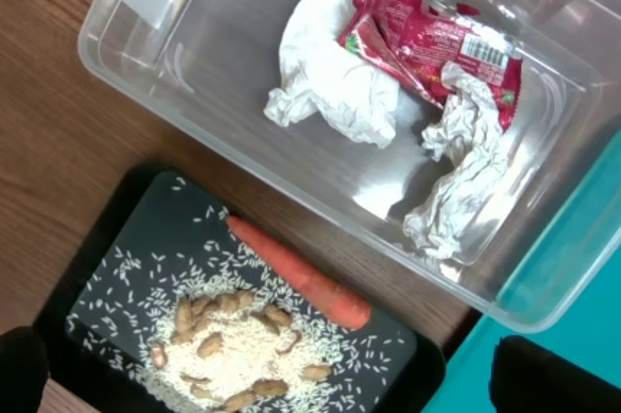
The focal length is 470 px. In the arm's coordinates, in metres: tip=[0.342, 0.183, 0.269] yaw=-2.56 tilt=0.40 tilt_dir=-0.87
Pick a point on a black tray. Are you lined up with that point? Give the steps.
Black tray: pixel (168, 210)
Where the gripper would land: (287, 211)
Error right in the picture ≈ -0.095 m
Error up in the picture ≈ 0.000 m
Picture right, in the arm's axes = (cos(yaw), sin(yaw)) = (cos(-2.56), sin(-2.56)) = (-0.836, -0.549)
Picture up, in the arm's axes = (-sin(yaw), cos(yaw)) = (0.549, -0.836)
Move = error right · picture right + error up · picture up = -0.095 · (-0.836, -0.549) + 0.000 · (0.549, -0.836) = (0.079, 0.052) m
New position = tip + move = (0.342, 0.183) + (0.079, 0.052) = (0.421, 0.235) m
Distance to move = √(0.079² + 0.052²) = 0.095 m
Lined up (within 0.02 m)? 0.095 ≥ 0.02, so no
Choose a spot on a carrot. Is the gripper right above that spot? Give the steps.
Carrot: pixel (337, 302)
Where the gripper would land: (287, 211)
Error right in the picture ≈ 0.037 m
Error up in the picture ≈ -0.064 m
Picture right, in the arm's axes = (cos(yaw), sin(yaw)) = (cos(-2.56), sin(-2.56)) = (-0.836, -0.549)
Picture up, in the arm's axes = (-sin(yaw), cos(yaw)) = (0.549, -0.836)
Move = error right · picture right + error up · picture up = 0.037 · (-0.836, -0.549) + (-0.064) · (0.549, -0.836) = (-0.066, 0.033) m
New position = tip + move = (0.342, 0.183) + (-0.066, 0.033) = (0.276, 0.216) m
Distance to move = √((-0.066)² + 0.033²) = 0.074 m
Lined up (within 0.02 m)? 0.074 ≥ 0.02, so no
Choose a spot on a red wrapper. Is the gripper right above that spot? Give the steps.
Red wrapper: pixel (410, 36)
Where the gripper would land: (287, 211)
Error right in the picture ≈ 0.080 m
Error up in the picture ≈ 0.122 m
Picture right, in the arm's axes = (cos(yaw), sin(yaw)) = (cos(-2.56), sin(-2.56)) = (-0.836, -0.549)
Picture up, in the arm's axes = (-sin(yaw), cos(yaw)) = (0.549, -0.836)
Move = error right · picture right + error up · picture up = 0.080 · (-0.836, -0.549) + 0.122 · (0.549, -0.836) = (0.000, -0.146) m
New position = tip + move = (0.342, 0.183) + (0.000, -0.146) = (0.342, 0.037) m
Distance to move = √(0.000² + (-0.146)²) = 0.146 m
Lined up (within 0.02 m)? 0.146 ≥ 0.02, so no
